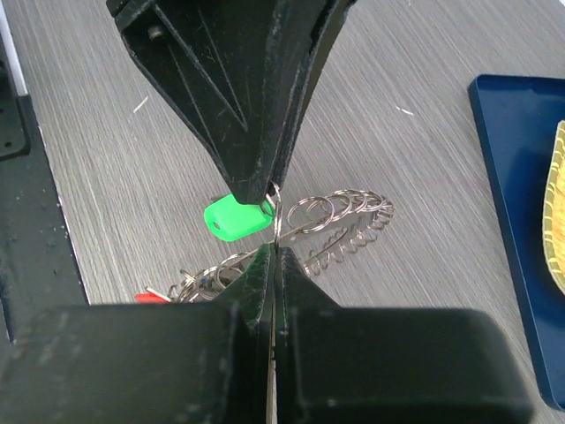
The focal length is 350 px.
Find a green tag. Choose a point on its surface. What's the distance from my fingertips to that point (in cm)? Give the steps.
Where the fingertips would meet: at (277, 253), depth: about 14.9 cm
Green tag: at (230, 220), depth: about 16.5 cm
Ahead = object depth - fingertip depth = 16.5 - 14.9 = 1.6 cm
Right of the fingertips: about -2.2 cm
Down from the fingertips: about -1.4 cm
Total distance = sqrt(ahead^2 + right^2 + down^2) = sqrt(1.6^2 + (-2.2)^2 + (-1.4)^2) = 3.1 cm
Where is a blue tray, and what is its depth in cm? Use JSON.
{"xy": [518, 110], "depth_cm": 41.5}
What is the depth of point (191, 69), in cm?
12.5
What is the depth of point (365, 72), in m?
0.411
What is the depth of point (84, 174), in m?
0.331
